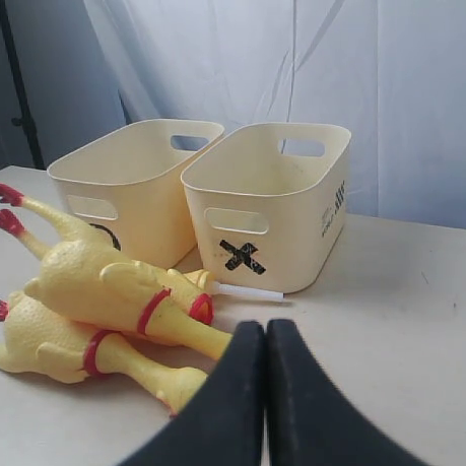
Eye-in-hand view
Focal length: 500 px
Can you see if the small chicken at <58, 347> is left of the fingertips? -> yes
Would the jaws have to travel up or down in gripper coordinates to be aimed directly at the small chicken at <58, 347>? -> down
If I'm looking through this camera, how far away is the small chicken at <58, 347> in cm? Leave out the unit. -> 50
